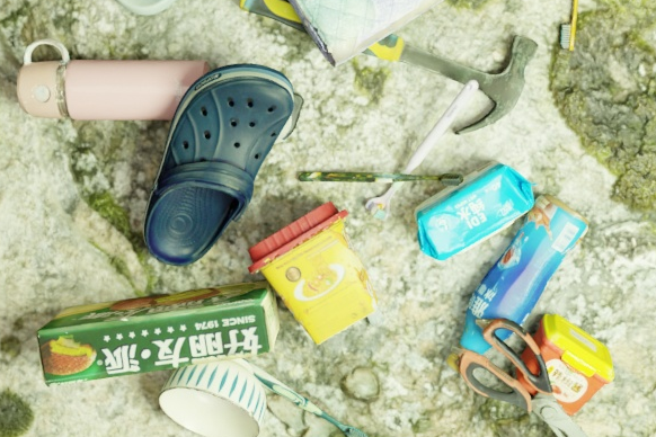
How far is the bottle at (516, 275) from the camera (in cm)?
114.0
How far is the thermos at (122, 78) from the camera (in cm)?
111.1
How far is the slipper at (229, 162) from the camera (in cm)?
107.7
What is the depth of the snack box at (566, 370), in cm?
114.4
